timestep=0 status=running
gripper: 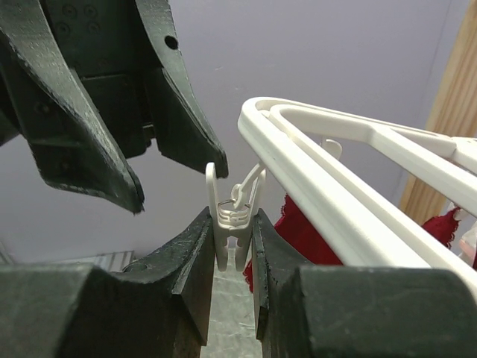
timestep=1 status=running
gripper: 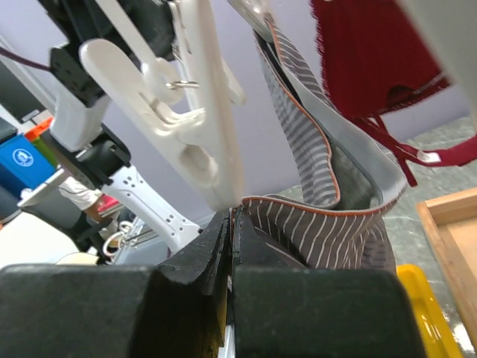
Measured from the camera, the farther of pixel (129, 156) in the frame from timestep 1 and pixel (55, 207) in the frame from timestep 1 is pixel (55, 207) in the frame from timestep 1.
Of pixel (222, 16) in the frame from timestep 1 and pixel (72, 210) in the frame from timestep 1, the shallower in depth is pixel (222, 16) in the frame from timestep 1.
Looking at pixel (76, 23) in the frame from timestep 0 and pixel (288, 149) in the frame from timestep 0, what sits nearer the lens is pixel (288, 149) in the frame from timestep 0.
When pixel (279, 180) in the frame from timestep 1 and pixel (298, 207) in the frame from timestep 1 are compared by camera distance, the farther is pixel (279, 180) in the frame from timestep 1.
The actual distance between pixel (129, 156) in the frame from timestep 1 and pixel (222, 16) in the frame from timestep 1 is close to 35.6 centimetres.
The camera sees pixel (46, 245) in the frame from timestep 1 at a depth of 181.5 centimetres.
